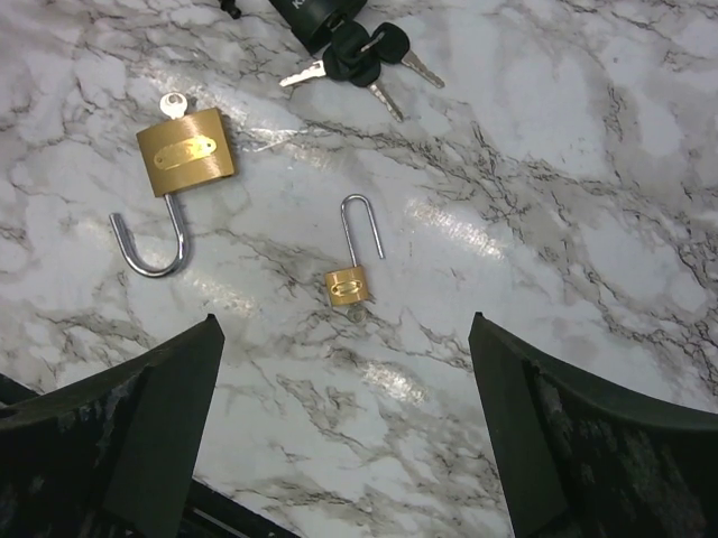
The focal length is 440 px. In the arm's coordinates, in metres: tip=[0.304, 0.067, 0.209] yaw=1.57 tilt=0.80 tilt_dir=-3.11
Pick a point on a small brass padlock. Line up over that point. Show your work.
Small brass padlock: pixel (348, 286)
Where the gripper would land: (362, 280)
Gap right in the image: about -0.011 m
Gap up in the image: about -0.004 m
Image right, in the arm's axes = (cos(yaw), sin(yaw)) = (cos(1.57), sin(1.57)) = (0.001, 1.000)
Image up, in the arm's axes = (-sin(yaw), cos(yaw)) = (-1.000, 0.001)
Move = gap right * image right + gap up * image up = -0.011 * (0.001, 1.000) + (-0.004) * (-1.000, 0.001) = (0.004, -0.011) m
New position = tip + move = (0.304, 0.067) + (0.004, -0.011) = (0.308, 0.056) m
Length of the move = sqrt(0.004^2 + (-0.011)^2) = 0.012 m
Lined up before moving (within 0.02 m)? 0.012 < 0.02, so yes
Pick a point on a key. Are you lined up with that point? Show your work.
Key: pixel (367, 79)
Where the gripper would land: (362, 280)
Gap right in the image: about 0.005 m
Gap up in the image: about 0.149 m
Image right, in the arm's axes = (cos(yaw), sin(yaw)) = (cos(1.57), sin(1.57)) = (0.001, 1.000)
Image up, in the arm's axes = (-sin(yaw), cos(yaw)) = (-1.000, 0.001)
Move = gap right * image right + gap up * image up = 0.005 * (0.001, 1.000) + 0.149 * (-1.000, 0.001) = (-0.149, 0.005) m
New position = tip + move = (0.304, 0.067) + (-0.149, 0.005) = (0.155, 0.072) m
Length of the move = sqrt((-0.149)^2 + 0.005^2) = 0.149 m
Lined up (within 0.02 m)? 0.149 >= 0.02, so no
